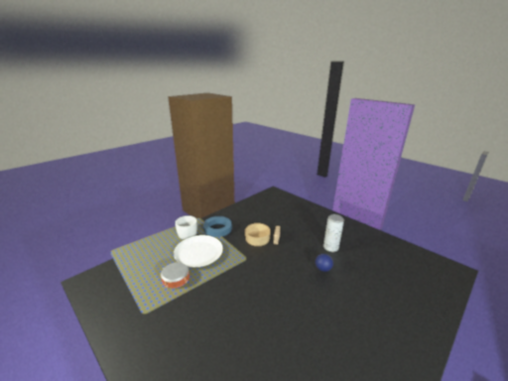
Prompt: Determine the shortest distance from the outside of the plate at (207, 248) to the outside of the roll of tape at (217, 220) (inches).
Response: 0.9 inches.

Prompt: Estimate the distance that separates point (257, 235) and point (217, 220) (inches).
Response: 7.5 inches.

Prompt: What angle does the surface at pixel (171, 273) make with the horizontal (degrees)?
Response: 0°.

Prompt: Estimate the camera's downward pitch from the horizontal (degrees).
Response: 27°.

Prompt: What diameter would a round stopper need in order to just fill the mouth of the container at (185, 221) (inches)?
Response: 2.9 inches.

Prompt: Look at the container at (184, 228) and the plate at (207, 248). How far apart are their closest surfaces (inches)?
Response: 0.6 inches.

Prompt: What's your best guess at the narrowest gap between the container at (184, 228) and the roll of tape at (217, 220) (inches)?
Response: 1.1 inches.

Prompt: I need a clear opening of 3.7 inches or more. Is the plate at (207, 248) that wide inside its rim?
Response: Yes.

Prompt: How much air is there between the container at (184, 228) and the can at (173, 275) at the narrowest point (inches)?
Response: 6.4 inches.

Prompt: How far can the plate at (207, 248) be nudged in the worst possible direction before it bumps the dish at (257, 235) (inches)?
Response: 4.0 inches.

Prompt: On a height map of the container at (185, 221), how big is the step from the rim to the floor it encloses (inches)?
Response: 2.3 inches.

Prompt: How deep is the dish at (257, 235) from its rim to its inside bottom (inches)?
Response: 1.3 inches.

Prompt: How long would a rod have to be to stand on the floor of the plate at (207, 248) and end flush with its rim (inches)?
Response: 0.6 inches.

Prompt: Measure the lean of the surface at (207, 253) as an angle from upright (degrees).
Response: 90°.

